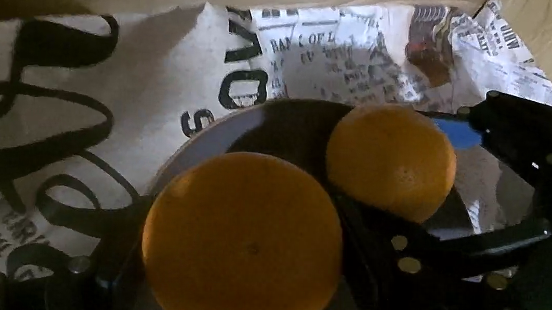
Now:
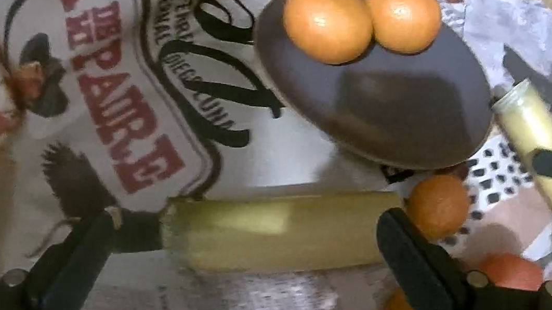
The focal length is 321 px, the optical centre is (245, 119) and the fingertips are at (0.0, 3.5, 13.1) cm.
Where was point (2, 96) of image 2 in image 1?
out of view
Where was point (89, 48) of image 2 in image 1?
out of view
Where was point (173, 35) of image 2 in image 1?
[17, 243]
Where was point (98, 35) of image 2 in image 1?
out of view
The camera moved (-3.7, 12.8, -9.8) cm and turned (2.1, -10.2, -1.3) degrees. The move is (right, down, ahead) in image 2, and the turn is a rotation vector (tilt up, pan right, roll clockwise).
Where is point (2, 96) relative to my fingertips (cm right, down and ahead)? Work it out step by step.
Same point in image 1: out of view, so can't triangulate
Depth ≈ 16.4 cm
Right of the camera ≈ -15.9 cm
Down from the camera ≈ -1.5 cm
From the fingertips = (right, down, depth) - fingertips = (-15.9, -1.5, 16.4) - (0.0, 3.5, 13.1) = (-15.9, -5.0, 3.3) cm
Is that point where the fingertips would close? no
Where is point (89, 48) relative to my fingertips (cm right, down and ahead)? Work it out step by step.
Same point in image 1: out of view, so can't triangulate
Depth ≈ 18.8 cm
Right of the camera ≈ -10.2 cm
Down from the camera ≈ -4.6 cm
From the fingertips = (right, down, depth) - fingertips = (-10.2, -4.6, 18.8) - (0.0, 3.5, 13.1) = (-10.2, -8.1, 5.7) cm
Is that point where the fingertips would close? no
